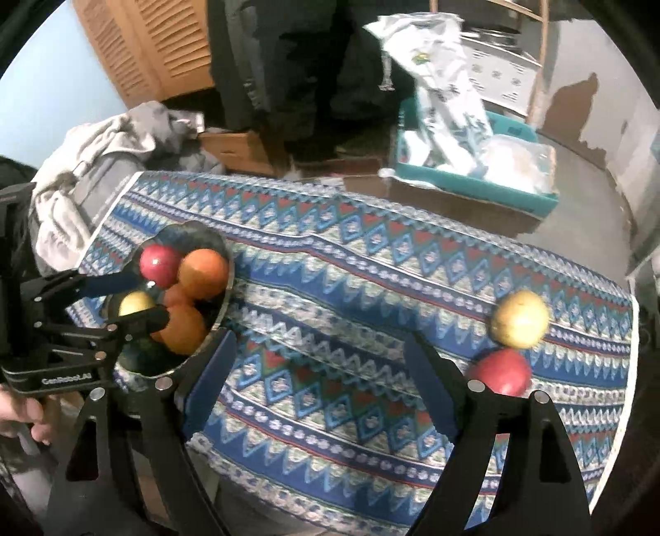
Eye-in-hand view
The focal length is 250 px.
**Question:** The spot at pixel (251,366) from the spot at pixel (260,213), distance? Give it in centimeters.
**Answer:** 22.7 centimetres

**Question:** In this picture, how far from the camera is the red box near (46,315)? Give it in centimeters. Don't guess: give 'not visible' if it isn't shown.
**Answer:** not visible

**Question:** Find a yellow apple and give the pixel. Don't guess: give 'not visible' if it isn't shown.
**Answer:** (521,318)

